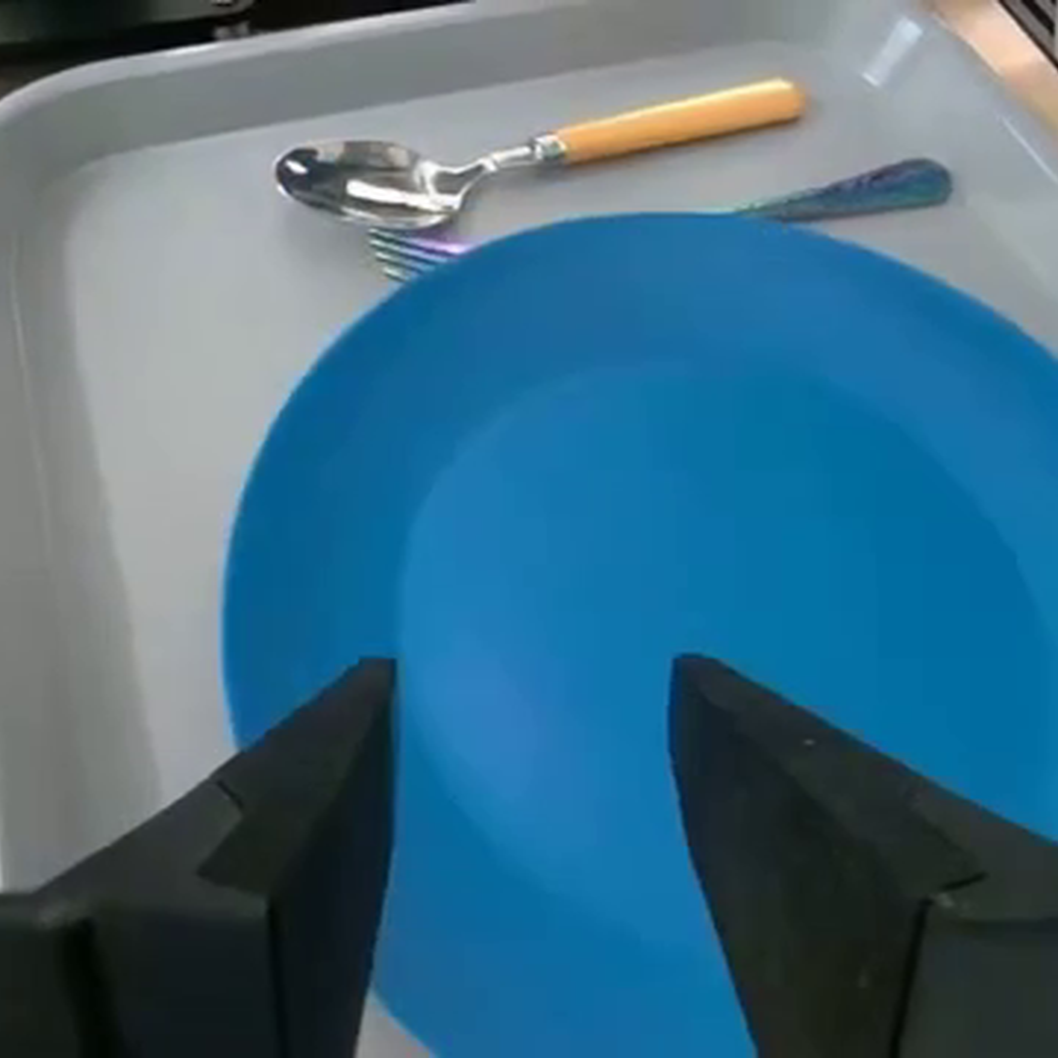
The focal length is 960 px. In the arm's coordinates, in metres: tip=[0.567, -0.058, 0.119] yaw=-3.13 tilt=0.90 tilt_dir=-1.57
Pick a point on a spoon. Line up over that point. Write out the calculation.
Spoon: pixel (365, 180)
Spot straight below the gripper: (501, 902)
Offset right in the image ≈ -0.040 m
Offset up in the image ≈ 0.218 m
Image right, in the arm's axes = (cos(yaw), sin(yaw)) = (cos(-3.13), sin(-3.13)) = (-1.000, -0.012)
Image up, in the arm's axes = (-sin(yaw), cos(yaw)) = (0.012, -1.000)
Move = offset right · image right + offset up · image up = -0.040 · (-1.000, -0.012) + 0.218 · (0.012, -1.000) = (0.043, -0.218) m
Target = tip + move = (0.567, -0.058) + (0.043, -0.218) = (0.610, -0.276) m
Length of the move = √(0.043² + (-0.218)²) = 0.222 m
Lined up already (within 0.02 m)? 0.222 ≥ 0.02, so no
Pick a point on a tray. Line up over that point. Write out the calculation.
Tray: pixel (136, 292)
Spot straight below the gripper: (501, 902)
Offset right in the image ≈ -0.109 m
Offset up in the image ≈ 0.175 m
Image right, in the arm's axes = (cos(yaw), sin(yaw)) = (cos(-3.13), sin(-3.13)) = (-1.000, -0.012)
Image up, in the arm's axes = (-sin(yaw), cos(yaw)) = (0.012, -1.000)
Move = offset right · image right + offset up · image up = -0.109 · (-1.000, -0.012) + 0.175 · (0.012, -1.000) = (0.111, -0.174) m
Target = tip + move = (0.567, -0.058) + (0.111, -0.174) = (0.678, -0.232) m
Length of the move = √(0.111² + (-0.174)²) = 0.206 m
Lined up already (within 0.02 m)? 0.206 ≥ 0.02, so no
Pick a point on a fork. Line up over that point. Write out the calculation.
Fork: pixel (906, 186)
Spot straight below the gripper: (501, 902)
Offset right in the image ≈ 0.145 m
Offset up in the image ≈ 0.233 m
Image right, in the arm's axes = (cos(yaw), sin(yaw)) = (cos(-3.13), sin(-3.13)) = (-1.000, -0.012)
Image up, in the arm's axes = (-sin(yaw), cos(yaw)) = (0.012, -1.000)
Move = offset right · image right + offset up · image up = 0.145 · (-1.000, -0.012) + 0.233 · (0.012, -1.000) = (-0.142, -0.235) m
Target = tip + move = (0.567, -0.058) + (-0.142, -0.235) = (0.425, -0.293) m
Length of the move = √((-0.142)² + (-0.235)²) = 0.275 m
Lined up already (within 0.02 m)? 0.275 ≥ 0.02, so no
